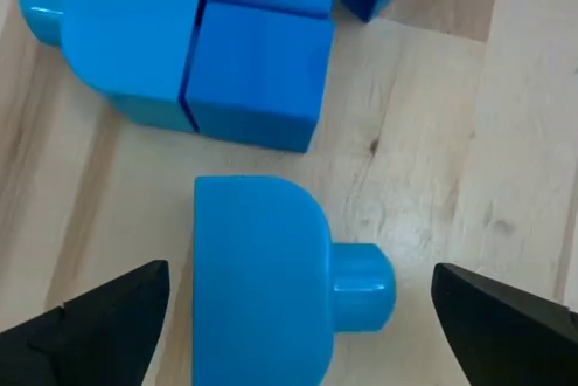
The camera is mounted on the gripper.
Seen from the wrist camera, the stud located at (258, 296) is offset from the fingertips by 1.3 cm to the left.
